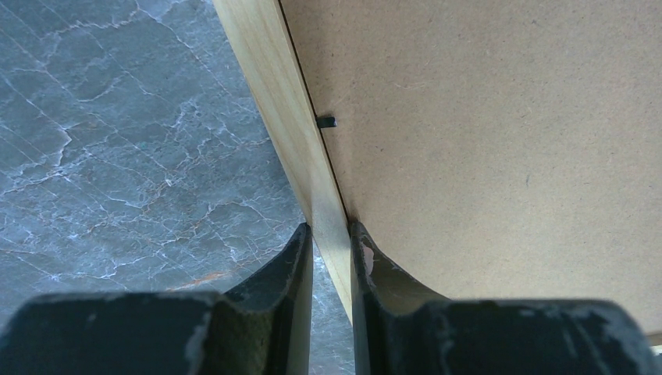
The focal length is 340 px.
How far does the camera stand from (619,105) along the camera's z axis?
4.88 inches

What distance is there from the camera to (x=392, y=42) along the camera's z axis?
4.22 inches

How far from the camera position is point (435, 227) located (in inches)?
6.32

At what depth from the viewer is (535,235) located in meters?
0.16

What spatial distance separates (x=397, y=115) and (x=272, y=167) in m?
0.05

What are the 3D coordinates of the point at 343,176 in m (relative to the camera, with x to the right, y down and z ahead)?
(0.003, -0.005, 0.141)

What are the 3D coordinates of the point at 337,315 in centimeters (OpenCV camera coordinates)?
(0.1, 8.1, 21.5)

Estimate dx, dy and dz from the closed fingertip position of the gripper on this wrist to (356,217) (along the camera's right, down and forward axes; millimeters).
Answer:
(11, -5, 6)

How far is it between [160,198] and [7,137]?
55 millimetres

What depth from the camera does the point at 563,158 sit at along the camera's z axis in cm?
13.7

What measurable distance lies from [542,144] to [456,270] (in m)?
0.08

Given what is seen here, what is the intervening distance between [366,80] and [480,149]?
55mm

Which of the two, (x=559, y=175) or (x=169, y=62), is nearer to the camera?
(x=169, y=62)

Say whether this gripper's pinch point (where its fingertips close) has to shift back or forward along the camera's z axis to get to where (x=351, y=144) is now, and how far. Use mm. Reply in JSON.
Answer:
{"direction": "back", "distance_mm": 18}

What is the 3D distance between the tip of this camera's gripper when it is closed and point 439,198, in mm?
50

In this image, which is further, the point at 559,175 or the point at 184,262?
the point at 184,262

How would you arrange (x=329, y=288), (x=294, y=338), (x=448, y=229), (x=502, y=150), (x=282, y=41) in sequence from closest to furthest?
(x=294, y=338), (x=282, y=41), (x=502, y=150), (x=448, y=229), (x=329, y=288)

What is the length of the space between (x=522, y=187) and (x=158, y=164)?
0.15 meters

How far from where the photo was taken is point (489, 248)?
169 mm

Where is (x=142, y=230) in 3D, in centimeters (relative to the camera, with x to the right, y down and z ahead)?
(-9.2, 2.0, 15.8)

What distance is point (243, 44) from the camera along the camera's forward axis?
0.10m

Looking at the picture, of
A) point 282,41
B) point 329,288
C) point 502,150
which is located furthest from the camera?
point 329,288

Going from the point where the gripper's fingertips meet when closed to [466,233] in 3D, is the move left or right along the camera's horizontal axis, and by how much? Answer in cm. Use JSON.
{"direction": "right", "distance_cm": 6.5}

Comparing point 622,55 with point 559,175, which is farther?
point 559,175

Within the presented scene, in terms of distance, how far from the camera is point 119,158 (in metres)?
0.13

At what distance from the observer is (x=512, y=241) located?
166 mm
